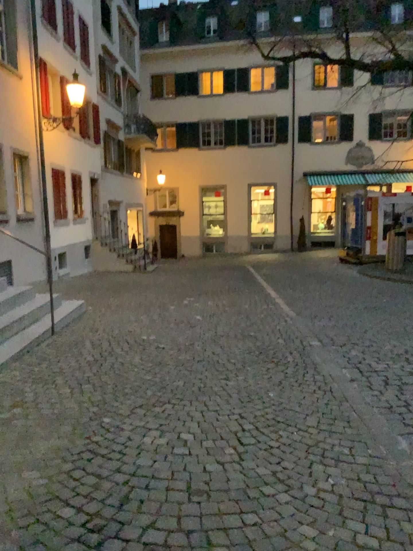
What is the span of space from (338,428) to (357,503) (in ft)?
3.00

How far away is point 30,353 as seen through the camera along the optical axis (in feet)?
15.9

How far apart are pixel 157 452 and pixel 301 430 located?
1.07 meters

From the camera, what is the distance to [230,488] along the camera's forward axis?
2496 mm

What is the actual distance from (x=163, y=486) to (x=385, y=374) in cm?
277

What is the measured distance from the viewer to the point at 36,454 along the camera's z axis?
278 cm

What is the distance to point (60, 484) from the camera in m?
2.46

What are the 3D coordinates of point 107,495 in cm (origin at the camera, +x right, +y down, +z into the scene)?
(-51, 117, 238)

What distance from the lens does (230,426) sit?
130 inches

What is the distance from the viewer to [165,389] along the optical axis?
157 inches

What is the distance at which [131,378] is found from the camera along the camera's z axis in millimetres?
4238

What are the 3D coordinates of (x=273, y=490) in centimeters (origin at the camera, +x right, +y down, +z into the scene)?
(37, 121, 251)

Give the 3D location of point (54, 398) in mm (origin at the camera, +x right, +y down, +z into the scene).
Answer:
(-1226, 1039, 3701)

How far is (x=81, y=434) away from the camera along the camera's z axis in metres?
3.06

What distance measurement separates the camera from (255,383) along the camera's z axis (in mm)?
4223
